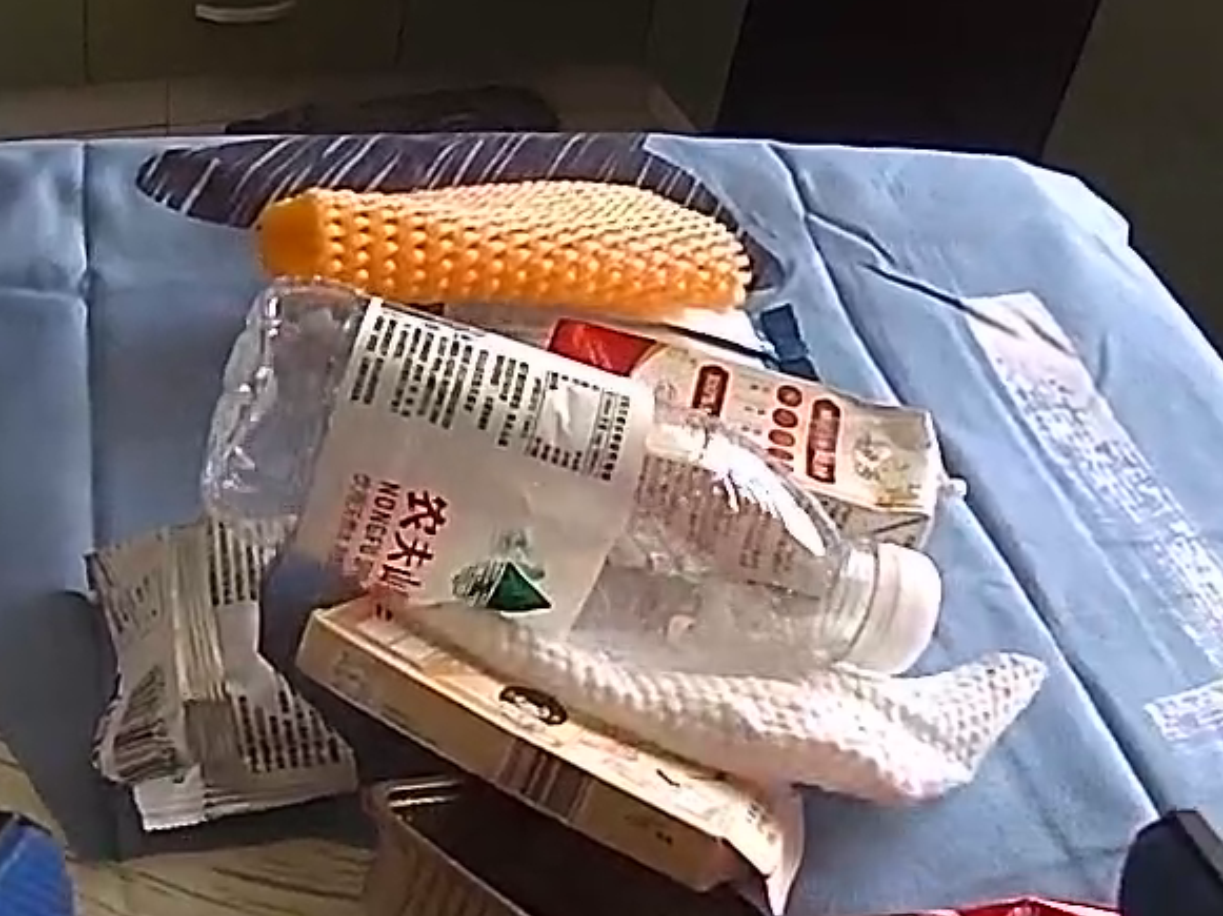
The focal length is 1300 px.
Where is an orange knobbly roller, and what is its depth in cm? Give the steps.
Position in the image: (552, 245)
Edges: (257, 232), (743, 251)
Span in pixels = sqrt((743 - 257)**2 + (251 - 232)**2) = 486 px
Physical span ~ 14.9 cm
Distance = focal length * physical span / span in pixels = 1300 * 14.9 / 486 = 39.9 cm
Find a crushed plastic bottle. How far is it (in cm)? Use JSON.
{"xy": [447, 464], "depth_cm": 28.2}
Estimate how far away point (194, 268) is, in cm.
40.7
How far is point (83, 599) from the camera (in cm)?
31.5
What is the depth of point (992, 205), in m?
0.51
